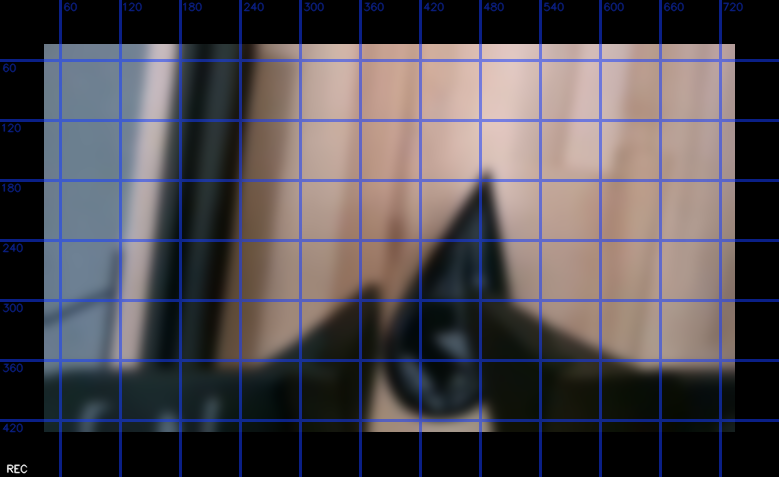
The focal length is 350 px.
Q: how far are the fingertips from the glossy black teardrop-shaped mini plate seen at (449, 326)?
about 1.0 in
